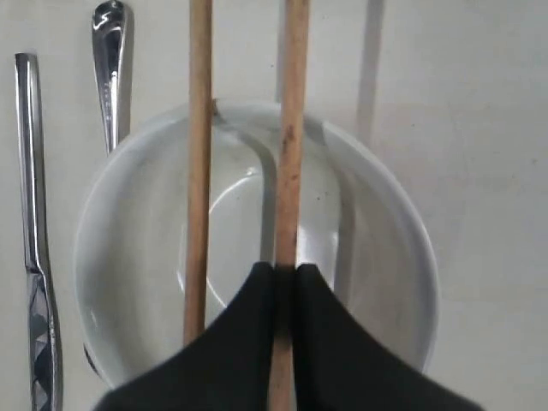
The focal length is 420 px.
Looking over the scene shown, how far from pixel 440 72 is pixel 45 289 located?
0.726 feet

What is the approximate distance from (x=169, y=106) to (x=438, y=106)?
0.119 metres

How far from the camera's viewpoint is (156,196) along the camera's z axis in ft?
0.559

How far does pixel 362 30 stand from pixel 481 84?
0.051 metres

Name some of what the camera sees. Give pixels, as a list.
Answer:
- bowl [377, 198]

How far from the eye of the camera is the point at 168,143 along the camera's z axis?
150 millimetres

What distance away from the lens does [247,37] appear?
0.186 m

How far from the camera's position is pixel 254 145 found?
174mm

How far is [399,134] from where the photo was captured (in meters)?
0.174

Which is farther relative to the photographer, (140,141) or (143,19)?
(143,19)

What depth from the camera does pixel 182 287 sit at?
0.190 m

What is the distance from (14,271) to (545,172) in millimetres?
264

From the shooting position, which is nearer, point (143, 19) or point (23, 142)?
point (143, 19)

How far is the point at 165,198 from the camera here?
0.574 ft

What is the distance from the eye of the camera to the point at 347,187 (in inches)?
6.83

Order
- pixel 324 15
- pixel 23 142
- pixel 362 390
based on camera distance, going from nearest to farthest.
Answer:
1. pixel 362 390
2. pixel 324 15
3. pixel 23 142

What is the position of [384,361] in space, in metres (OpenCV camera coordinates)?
(0.018, 0.029, 0.070)

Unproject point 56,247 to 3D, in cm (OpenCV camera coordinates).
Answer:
(-11.5, 3.1, 22.7)
